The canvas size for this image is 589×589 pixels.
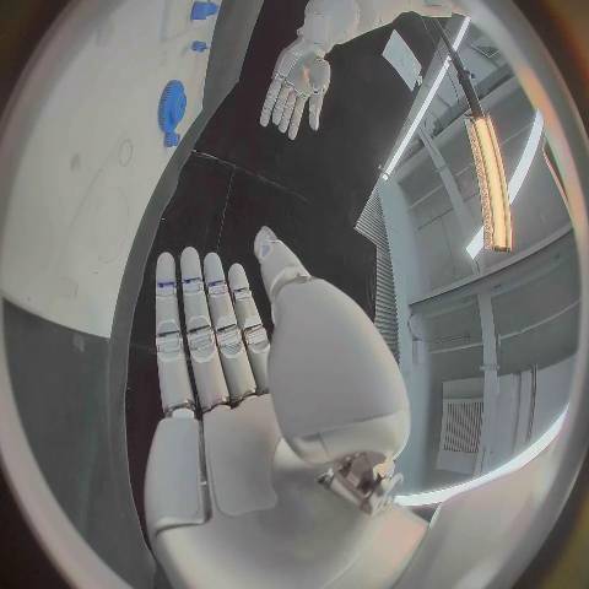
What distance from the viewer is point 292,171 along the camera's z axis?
889 mm

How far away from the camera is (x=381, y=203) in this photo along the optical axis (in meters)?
1.83

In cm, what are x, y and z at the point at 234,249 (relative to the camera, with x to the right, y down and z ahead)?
(-26.0, -17.4, 77.7)

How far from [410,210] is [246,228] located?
2792 mm

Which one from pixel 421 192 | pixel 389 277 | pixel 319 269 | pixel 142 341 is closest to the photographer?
pixel 142 341

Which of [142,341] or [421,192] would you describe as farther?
[421,192]

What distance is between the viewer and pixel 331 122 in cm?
73.9

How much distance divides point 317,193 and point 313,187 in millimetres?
44

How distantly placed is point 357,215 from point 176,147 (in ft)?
3.88

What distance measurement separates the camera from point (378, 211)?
173.8cm

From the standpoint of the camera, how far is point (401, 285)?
166.1 centimetres

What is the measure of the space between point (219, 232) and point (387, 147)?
3.712 feet

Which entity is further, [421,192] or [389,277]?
[421,192]

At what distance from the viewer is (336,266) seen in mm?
1050

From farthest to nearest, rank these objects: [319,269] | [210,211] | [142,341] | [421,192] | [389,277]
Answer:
[421,192] → [389,277] → [319,269] → [210,211] → [142,341]

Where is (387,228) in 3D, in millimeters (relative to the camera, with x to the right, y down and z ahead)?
(1205, -641, 1766)

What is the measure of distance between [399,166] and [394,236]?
137.5cm

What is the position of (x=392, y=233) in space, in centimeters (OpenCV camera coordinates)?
(129.9, -60.9, 180.1)

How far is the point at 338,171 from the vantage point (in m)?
0.92

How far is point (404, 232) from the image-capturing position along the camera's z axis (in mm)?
1999

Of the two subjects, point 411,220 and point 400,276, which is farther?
point 411,220

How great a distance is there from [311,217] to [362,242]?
496 mm

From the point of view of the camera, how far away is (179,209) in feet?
2.17
